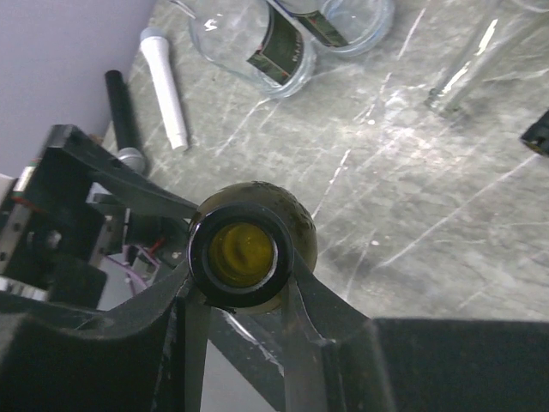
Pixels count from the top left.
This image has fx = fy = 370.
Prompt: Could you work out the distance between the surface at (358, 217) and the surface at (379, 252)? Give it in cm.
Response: 4.8 centimetres

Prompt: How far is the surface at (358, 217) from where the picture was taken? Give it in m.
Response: 0.446 metres

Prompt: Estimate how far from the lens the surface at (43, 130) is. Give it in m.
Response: 0.698 metres

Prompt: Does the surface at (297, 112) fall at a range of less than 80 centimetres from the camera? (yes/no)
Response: yes

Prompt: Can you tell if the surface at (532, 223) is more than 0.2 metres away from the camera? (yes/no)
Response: yes

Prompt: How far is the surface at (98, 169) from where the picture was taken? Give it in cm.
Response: 26.8 centimetres

